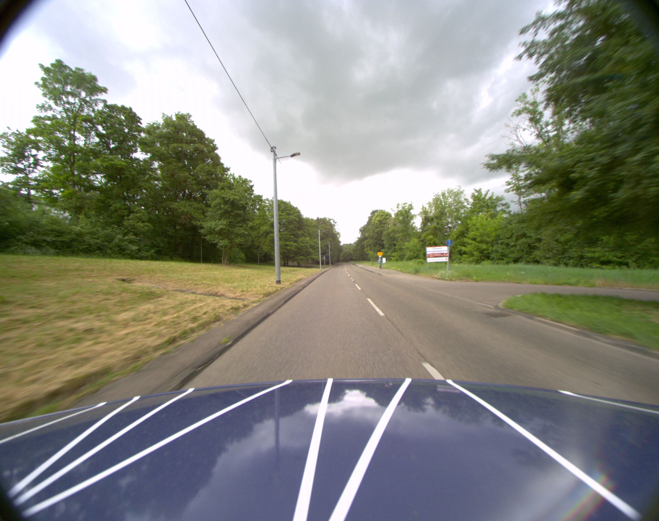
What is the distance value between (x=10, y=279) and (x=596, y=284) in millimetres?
25641

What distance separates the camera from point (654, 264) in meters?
18.1

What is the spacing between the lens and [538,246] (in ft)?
92.8

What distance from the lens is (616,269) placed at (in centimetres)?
1618

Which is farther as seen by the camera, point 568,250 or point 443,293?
point 568,250

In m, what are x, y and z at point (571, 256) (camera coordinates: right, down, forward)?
(23.54, -0.68, 22.65)

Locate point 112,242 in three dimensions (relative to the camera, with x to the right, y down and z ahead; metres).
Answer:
(-18.89, -1.77, 20.06)

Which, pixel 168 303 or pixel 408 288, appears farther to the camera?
pixel 408 288

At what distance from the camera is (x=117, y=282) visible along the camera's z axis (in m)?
9.19

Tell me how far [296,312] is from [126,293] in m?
5.47

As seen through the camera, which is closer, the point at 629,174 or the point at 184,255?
the point at 629,174

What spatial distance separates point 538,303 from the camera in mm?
6738

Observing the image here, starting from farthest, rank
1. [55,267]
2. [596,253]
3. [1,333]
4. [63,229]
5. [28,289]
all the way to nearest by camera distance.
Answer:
[596,253] > [63,229] > [55,267] > [28,289] > [1,333]

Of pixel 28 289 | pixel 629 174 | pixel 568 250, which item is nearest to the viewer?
pixel 629 174

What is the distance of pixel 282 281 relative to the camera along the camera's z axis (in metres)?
17.2

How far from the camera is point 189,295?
9579 millimetres

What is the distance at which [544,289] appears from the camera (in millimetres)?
12380

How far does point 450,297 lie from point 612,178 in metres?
5.50

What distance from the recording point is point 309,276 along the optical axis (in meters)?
25.0

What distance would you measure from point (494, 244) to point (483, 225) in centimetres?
399

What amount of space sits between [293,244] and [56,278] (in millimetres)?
43139

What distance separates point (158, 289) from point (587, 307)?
47.4 ft

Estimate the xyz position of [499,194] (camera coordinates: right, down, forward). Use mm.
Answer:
(31190, -12604, 42687)
